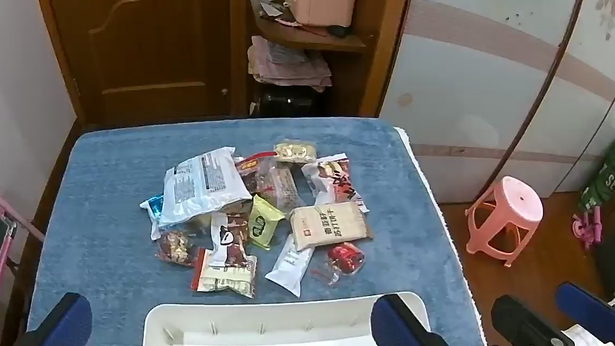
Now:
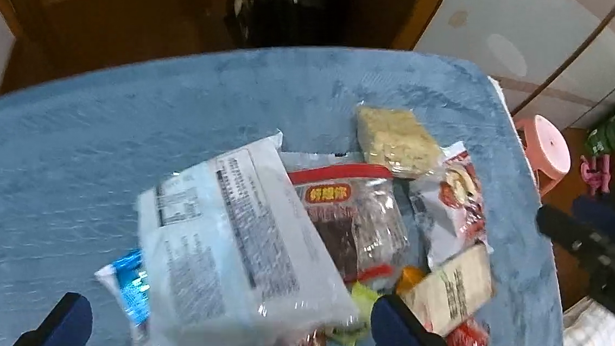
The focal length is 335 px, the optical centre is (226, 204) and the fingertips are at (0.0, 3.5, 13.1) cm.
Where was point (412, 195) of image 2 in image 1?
[307, 180]
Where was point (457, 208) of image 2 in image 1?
[327, 177]
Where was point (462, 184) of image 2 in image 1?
[331, 166]
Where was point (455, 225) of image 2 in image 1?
[327, 187]
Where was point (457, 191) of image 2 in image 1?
[326, 170]
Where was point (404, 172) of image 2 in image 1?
[290, 159]
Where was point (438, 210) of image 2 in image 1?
[319, 183]
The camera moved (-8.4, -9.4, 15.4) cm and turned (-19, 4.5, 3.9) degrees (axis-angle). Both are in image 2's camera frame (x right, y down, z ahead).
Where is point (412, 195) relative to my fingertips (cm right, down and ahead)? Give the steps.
In image 1: (307, 180)
Lens distortion: too large to triangulate
Estimated depth ≈ 24.6 cm
Right of the camera ≈ 15.3 cm
Down from the camera ≈ -0.7 cm
Offset = (right, down, depth) − fingertips = (15.3, -0.7, 24.6) − (0.0, 3.5, 13.1) = (15.3, -4.2, 11.5) cm
Between the fingers? no
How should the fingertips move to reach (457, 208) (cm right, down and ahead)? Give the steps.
In image 1: (327, 177)
Lens distortion: too large to triangulate
Estimated depth ≈ 22.4 cm
Right of the camera ≈ 18.7 cm
Down from the camera ≈ 0.3 cm
Offset = (right, down, depth) − fingertips = (18.7, 0.3, 22.4) − (0.0, 3.5, 13.1) = (18.7, -3.2, 9.3) cm
Between the fingers? no
